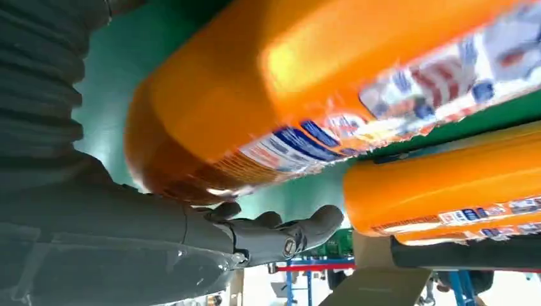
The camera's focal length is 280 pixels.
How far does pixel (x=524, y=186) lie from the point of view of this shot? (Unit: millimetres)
190
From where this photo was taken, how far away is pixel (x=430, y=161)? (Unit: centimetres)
23.3
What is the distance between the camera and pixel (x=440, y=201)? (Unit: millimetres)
224
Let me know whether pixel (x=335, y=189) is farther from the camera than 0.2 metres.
Yes
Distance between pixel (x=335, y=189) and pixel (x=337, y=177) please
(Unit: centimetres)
5.5
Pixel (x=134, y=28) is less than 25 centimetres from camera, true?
Yes
